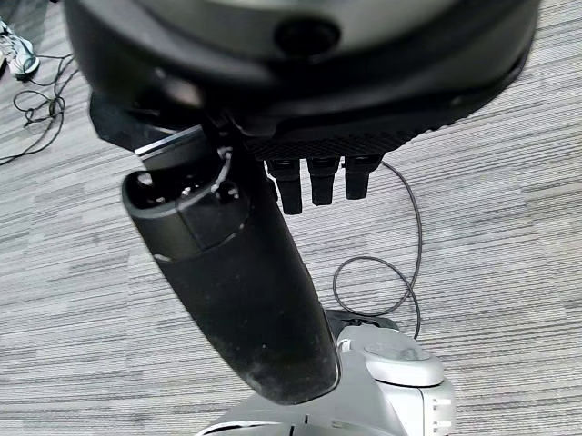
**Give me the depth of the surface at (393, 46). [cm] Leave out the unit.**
4.4

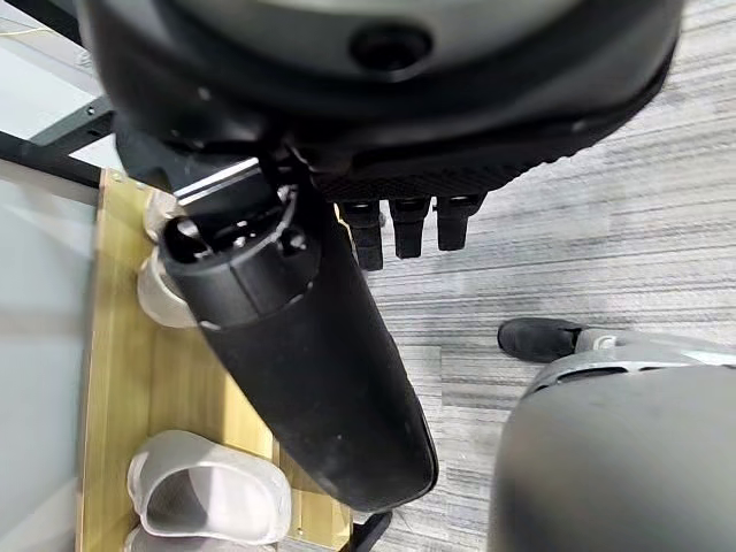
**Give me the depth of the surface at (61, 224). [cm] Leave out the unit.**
45.0

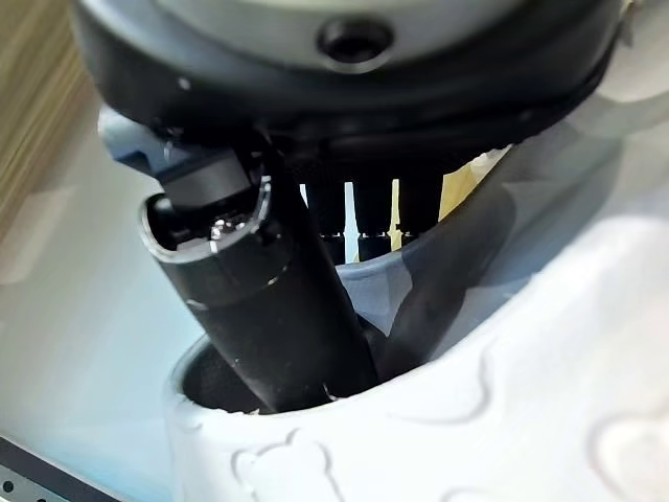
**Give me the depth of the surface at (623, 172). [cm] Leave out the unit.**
6.7

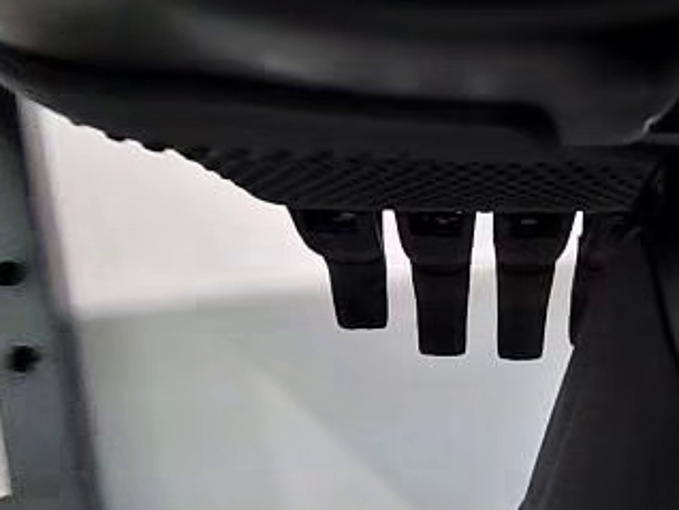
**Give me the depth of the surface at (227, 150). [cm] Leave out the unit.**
8.0

